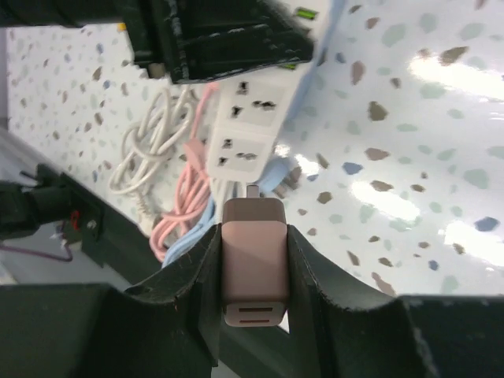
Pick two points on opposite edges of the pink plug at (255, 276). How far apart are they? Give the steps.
Actual size: about 6.4 cm
Opposite edges: (255, 188), (255, 326)
Size in the image = 326 - 188 = 138 px
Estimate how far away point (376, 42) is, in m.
0.270
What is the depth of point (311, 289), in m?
0.073
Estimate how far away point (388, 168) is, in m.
0.287
